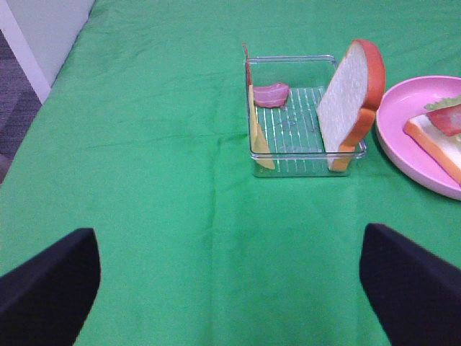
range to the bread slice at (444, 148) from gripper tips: 0.406 meters.
